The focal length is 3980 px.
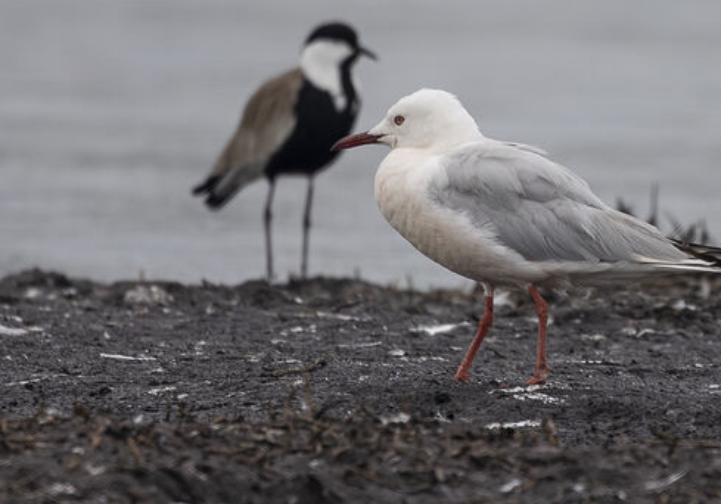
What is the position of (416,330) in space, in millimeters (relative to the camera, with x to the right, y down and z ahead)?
(299, 420, 21205)

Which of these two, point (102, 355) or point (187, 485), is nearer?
point (187, 485)

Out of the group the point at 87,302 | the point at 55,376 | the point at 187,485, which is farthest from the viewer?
the point at 87,302

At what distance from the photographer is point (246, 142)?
3186 centimetres

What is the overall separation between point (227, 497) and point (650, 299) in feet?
31.7

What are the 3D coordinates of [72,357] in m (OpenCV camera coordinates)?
(-1.38, 0.51, 19.10)

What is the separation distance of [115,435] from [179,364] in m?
4.04

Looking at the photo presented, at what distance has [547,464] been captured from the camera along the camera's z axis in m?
14.7

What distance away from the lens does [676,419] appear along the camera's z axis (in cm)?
1656

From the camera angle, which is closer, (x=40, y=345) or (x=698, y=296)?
(x=40, y=345)

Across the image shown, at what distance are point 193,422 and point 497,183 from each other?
328 centimetres

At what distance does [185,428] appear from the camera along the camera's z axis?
1520 centimetres

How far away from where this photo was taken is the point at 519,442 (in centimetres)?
1526

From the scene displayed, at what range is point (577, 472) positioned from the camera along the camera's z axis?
47.6 feet

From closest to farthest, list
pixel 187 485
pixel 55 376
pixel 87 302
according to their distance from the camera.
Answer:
pixel 187 485
pixel 55 376
pixel 87 302

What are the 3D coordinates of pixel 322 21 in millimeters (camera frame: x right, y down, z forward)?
(-564, -3393, 58548)

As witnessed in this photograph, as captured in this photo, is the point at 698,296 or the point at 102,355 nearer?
the point at 102,355

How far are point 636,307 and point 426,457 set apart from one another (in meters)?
8.08

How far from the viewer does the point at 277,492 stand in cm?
1391

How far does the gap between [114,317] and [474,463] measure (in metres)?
7.06

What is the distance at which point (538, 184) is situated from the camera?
60.8 feet

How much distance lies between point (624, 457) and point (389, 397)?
7.81 feet

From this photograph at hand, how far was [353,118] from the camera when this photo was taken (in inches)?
1263
